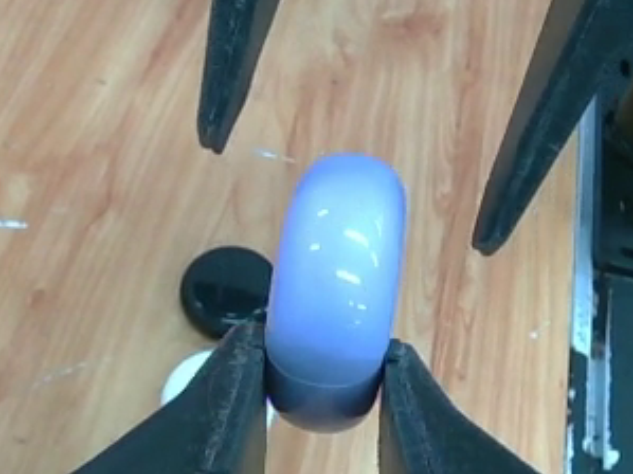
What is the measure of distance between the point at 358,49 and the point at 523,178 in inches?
15.01

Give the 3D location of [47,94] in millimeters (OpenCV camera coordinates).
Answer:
(-151, -80, 467)

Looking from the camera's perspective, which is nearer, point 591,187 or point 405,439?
point 405,439

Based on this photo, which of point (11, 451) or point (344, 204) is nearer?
point (344, 204)

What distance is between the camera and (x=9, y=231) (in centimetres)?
41.4

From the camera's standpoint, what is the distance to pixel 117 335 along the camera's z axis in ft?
1.281

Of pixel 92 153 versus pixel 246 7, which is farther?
pixel 92 153

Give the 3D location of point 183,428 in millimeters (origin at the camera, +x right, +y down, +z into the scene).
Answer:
(-16, 22, 96)

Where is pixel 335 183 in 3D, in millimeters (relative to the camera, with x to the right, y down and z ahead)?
(3, -9, 139)

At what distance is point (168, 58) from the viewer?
1.620 feet

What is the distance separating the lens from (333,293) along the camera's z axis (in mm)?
126

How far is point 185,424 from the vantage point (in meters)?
0.098

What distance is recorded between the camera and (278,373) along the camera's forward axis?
0.427ft

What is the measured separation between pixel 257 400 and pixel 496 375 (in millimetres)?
304

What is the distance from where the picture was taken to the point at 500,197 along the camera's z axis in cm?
15.4

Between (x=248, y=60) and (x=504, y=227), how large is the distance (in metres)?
0.058

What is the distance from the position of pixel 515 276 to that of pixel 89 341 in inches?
8.63

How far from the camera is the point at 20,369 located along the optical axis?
375 millimetres

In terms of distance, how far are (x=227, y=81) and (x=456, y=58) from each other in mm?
395

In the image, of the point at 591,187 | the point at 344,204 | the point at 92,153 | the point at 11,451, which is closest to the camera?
the point at 344,204

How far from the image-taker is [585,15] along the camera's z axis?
139mm

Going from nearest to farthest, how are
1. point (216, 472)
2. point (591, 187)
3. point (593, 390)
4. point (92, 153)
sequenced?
1. point (216, 472)
2. point (593, 390)
3. point (92, 153)
4. point (591, 187)

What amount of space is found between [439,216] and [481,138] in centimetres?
6.7
